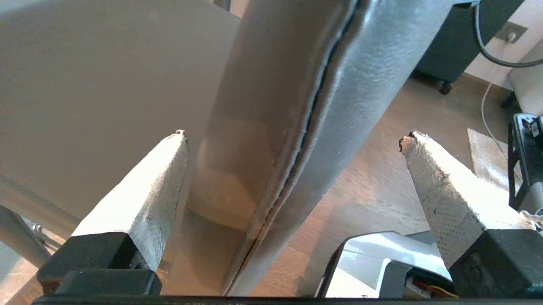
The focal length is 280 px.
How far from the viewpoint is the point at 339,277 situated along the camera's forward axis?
56.0 centimetres

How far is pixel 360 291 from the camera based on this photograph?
54.9 cm

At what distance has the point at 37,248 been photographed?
26.71 inches
